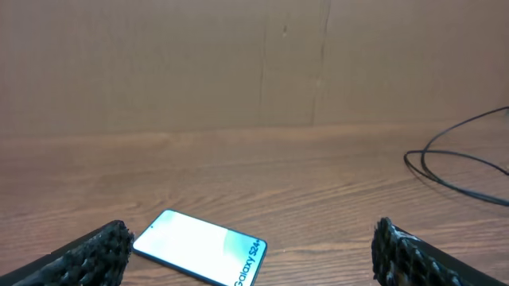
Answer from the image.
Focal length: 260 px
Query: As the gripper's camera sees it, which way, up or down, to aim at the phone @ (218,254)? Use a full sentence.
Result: For the jaws to point directly at the phone @ (218,254), the camera frame direction is down.
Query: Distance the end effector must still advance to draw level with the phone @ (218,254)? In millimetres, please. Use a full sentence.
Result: In the pointing direction, the distance still to close between the jaws and the phone @ (218,254) is 149mm.
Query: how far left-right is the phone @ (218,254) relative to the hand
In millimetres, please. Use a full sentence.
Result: Measured left/right from the fingertips, the phone @ (218,254) sits 44mm left.
